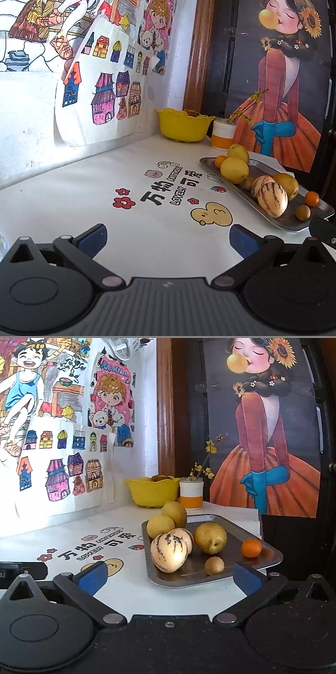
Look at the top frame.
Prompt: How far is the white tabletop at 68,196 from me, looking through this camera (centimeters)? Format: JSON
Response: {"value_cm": 22.6}

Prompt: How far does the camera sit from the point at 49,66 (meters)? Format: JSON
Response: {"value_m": 0.221}

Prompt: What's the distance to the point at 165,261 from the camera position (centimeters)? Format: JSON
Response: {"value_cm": 16.8}

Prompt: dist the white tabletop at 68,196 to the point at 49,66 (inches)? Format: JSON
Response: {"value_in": 7.8}

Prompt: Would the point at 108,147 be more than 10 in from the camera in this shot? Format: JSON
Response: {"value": true}

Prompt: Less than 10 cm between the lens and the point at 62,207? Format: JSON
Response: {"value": false}

